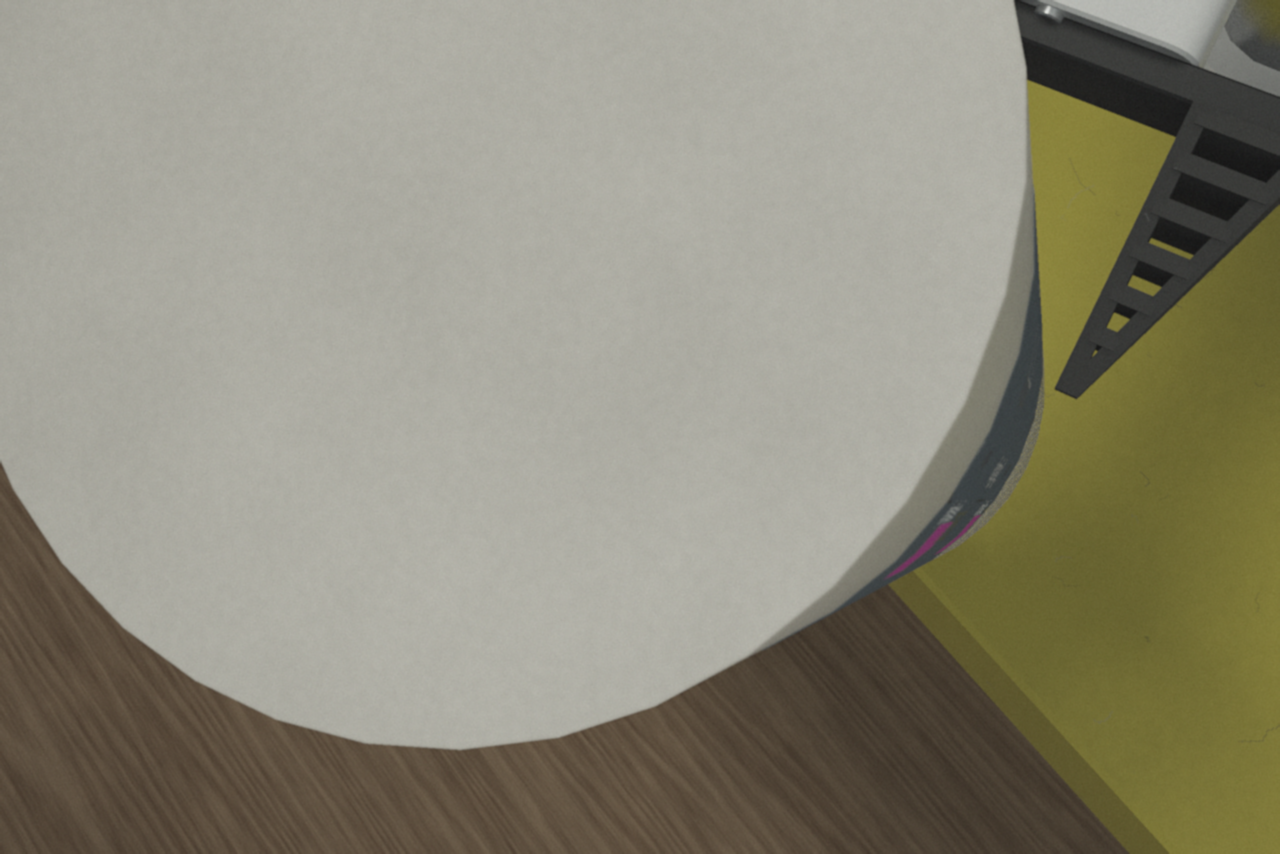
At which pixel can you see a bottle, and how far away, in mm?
(508, 334), 104 mm

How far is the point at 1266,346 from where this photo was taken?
504mm

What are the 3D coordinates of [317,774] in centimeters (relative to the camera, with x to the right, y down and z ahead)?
(-28.0, 30.2, 123.0)

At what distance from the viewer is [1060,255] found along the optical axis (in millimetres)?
519

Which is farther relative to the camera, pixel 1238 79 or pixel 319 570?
pixel 1238 79

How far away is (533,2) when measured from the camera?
105 millimetres

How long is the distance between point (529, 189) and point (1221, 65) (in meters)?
0.479

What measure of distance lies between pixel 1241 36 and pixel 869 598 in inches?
33.36

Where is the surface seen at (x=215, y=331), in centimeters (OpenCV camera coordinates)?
(-3.3, -0.7, 11.1)

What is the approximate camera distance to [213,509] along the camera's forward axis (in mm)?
110

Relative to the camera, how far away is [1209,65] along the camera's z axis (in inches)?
20.25

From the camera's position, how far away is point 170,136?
0.371 ft

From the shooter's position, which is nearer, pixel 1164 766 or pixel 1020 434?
pixel 1020 434

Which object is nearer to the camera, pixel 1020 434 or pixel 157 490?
pixel 157 490

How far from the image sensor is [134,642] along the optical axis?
1278mm

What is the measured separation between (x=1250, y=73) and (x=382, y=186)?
484 millimetres

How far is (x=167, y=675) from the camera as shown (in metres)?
1.266

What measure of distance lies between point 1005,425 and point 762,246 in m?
0.066
